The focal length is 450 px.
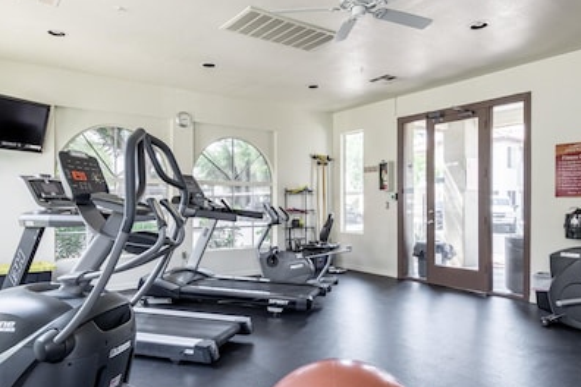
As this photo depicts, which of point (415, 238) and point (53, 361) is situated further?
point (415, 238)

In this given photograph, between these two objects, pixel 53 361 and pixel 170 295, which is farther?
pixel 170 295

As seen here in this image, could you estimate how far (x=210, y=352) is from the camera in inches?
138

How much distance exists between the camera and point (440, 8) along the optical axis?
4.03 m

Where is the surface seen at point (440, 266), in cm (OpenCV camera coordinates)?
(226, 109, 675)

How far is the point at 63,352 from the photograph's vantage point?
1.84 m

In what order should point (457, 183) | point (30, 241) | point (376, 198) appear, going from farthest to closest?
1. point (376, 198)
2. point (457, 183)
3. point (30, 241)

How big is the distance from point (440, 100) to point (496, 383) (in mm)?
4592

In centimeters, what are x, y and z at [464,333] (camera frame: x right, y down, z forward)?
(169, 136, 434)

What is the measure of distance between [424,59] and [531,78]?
1.40 metres

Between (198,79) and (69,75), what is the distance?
1668 millimetres

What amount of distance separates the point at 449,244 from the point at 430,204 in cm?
66

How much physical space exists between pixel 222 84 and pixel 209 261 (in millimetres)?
2772

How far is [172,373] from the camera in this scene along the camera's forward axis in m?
3.41

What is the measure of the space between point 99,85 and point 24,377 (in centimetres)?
518

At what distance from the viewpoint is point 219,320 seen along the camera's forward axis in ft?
14.0

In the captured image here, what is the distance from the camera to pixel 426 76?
20.6ft

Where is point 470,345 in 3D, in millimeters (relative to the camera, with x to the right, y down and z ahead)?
(1604, 1355, 3996)

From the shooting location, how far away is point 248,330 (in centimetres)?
423

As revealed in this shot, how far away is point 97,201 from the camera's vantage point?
6.82ft

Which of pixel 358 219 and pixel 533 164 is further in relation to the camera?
pixel 358 219

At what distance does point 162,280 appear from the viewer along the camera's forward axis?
5.58 meters

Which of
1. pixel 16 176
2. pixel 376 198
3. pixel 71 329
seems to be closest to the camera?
pixel 71 329
